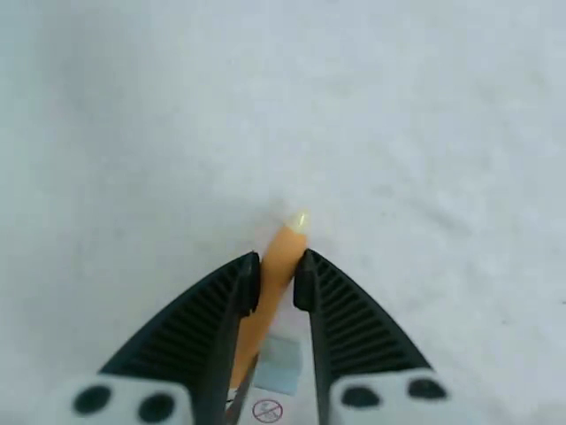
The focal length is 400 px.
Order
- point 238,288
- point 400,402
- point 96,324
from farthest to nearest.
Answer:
1. point 96,324
2. point 238,288
3. point 400,402

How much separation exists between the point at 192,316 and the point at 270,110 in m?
0.069

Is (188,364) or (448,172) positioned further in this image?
(448,172)

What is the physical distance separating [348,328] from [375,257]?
1.77 inches

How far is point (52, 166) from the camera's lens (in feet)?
0.511

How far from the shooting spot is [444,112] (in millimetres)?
120

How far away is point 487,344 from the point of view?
0.142m

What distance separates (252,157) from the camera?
0.450 feet

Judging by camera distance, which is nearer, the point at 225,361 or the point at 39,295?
the point at 225,361

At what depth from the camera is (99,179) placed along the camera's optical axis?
153 mm

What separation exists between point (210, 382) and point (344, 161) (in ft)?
0.259

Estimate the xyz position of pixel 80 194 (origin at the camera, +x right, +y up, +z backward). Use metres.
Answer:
(-0.077, 0.005, -0.157)

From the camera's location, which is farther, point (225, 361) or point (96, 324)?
point (96, 324)

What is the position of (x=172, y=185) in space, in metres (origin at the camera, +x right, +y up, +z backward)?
(-0.039, 0.008, -0.147)

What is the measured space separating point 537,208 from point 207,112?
10.8 centimetres

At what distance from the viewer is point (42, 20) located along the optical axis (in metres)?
0.139

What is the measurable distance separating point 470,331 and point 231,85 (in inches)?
4.65

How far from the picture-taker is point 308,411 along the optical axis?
0.164 m

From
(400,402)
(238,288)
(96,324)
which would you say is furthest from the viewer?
(96,324)

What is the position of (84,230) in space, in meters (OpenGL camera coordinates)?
(-0.077, -0.009, -0.162)

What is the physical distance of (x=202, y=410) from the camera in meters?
0.081

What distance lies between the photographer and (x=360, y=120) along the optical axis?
0.126 m

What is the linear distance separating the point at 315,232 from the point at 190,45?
7.5cm
